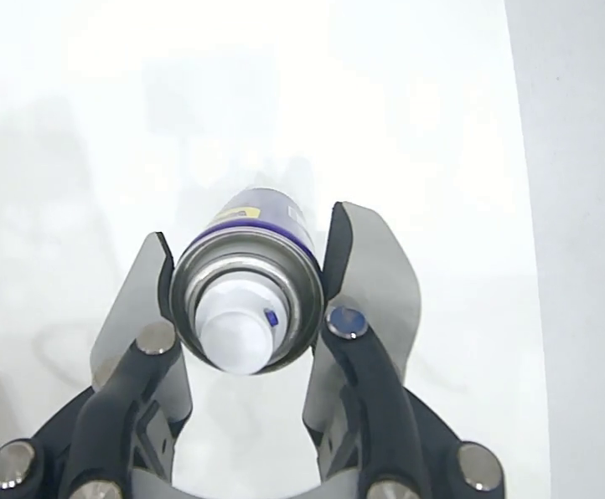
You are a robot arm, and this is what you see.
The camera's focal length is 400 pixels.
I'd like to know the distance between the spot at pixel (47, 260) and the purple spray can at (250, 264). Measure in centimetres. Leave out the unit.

17.9

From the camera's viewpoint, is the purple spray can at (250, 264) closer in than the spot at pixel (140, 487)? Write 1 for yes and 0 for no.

0

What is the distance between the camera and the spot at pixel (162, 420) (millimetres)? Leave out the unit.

81

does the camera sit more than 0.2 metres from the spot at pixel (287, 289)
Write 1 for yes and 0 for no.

0

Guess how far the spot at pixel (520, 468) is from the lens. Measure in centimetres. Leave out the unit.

24.7

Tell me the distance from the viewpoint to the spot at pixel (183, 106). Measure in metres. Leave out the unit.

0.195

